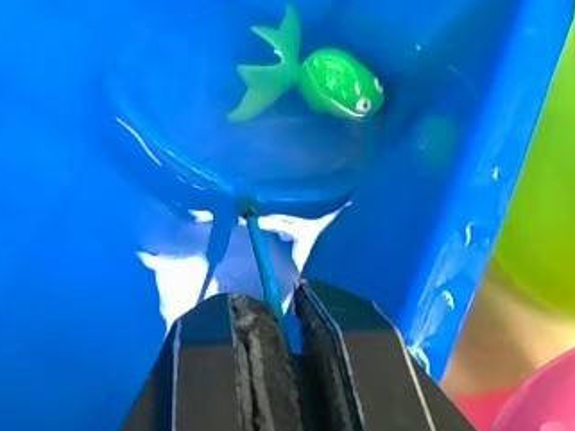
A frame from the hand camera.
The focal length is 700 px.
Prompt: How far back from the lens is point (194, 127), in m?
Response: 0.183

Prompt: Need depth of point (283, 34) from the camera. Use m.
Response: 0.195

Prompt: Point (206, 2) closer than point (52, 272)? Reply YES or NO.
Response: NO

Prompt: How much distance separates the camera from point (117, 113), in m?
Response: 0.179

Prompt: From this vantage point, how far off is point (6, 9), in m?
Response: 0.179

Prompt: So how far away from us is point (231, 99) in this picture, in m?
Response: 0.188

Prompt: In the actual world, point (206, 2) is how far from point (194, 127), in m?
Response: 0.037

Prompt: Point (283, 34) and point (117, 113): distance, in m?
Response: 0.051

